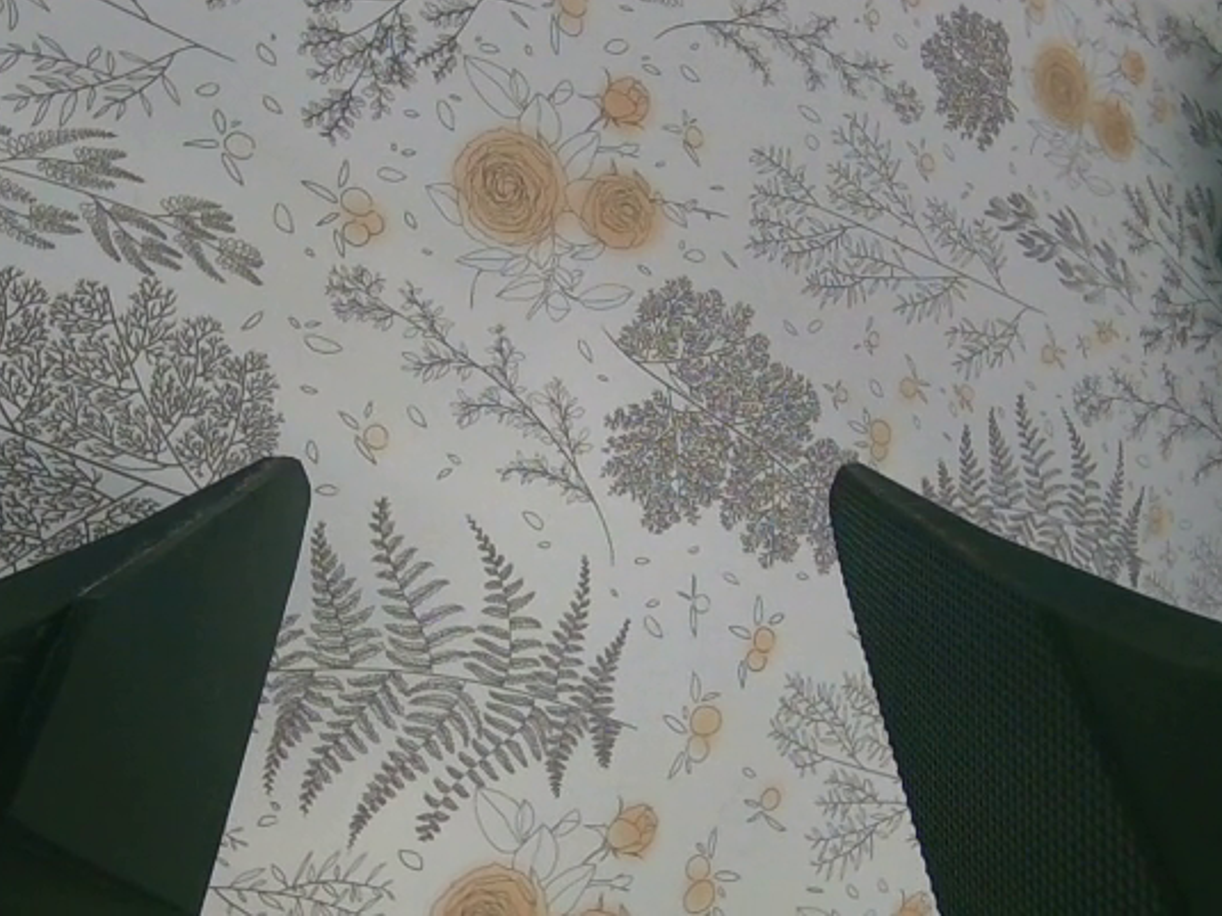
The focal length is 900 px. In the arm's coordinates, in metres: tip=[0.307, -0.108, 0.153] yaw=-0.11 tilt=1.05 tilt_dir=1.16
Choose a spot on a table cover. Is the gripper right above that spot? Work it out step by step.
Table cover: pixel (583, 183)
Spot straight below the gripper: (358, 475)
Error right in the image ≈ 0.073 m
Error up in the image ≈ 0.100 m
Image right, in the arm's axes = (cos(yaw), sin(yaw)) = (cos(-0.11), sin(-0.11)) = (0.994, -0.110)
Image up, in the arm's axes = (-sin(yaw), cos(yaw)) = (0.110, 0.994)
Move = error right × image right + error up × image up = 0.073 × (0.994, -0.110) + 0.100 × (0.110, 0.994) = (0.084, 0.091) m
Goal = tip + move = (0.307, -0.108) + (0.084, 0.091) = (0.391, -0.017) m
Length of the move = √(0.084² + 0.091²) = 0.124 m
Lined up (within 0.02 m)? 0.124 ≥ 0.02, so no
